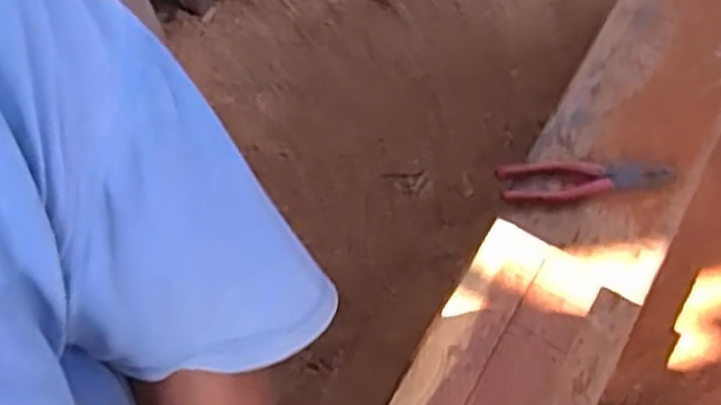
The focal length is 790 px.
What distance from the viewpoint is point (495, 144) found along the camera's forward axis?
1.63m

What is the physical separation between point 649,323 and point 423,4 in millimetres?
1139

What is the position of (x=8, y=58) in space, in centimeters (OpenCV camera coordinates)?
(-9.1, -3.7, 20.4)

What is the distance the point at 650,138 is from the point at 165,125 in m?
0.72

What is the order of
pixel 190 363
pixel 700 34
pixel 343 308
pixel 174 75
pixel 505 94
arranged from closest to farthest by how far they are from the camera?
pixel 174 75, pixel 190 363, pixel 700 34, pixel 343 308, pixel 505 94

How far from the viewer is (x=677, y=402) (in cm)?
81.5

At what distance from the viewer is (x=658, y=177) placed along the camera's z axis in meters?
0.86

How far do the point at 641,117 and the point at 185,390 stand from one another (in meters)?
0.65

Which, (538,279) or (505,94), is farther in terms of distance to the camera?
(505,94)

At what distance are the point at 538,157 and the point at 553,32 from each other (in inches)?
39.73

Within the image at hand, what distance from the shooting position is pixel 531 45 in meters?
1.78

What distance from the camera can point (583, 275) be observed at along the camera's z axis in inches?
27.44

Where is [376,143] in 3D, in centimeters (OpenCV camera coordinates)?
(3.4, -12.3, 163.6)

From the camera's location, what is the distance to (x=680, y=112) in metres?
0.90

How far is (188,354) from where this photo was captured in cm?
39.4

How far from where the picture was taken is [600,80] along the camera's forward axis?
92.3cm

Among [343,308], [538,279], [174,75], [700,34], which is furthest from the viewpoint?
[343,308]

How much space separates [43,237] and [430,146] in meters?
1.42

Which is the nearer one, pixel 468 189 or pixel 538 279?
pixel 538 279

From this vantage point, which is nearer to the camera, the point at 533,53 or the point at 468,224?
the point at 468,224

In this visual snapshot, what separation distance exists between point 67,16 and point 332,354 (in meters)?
1.29

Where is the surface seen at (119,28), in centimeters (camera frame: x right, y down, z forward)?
(-7.6, -5.5, 24.9)

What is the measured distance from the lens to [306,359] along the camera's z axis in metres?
1.48
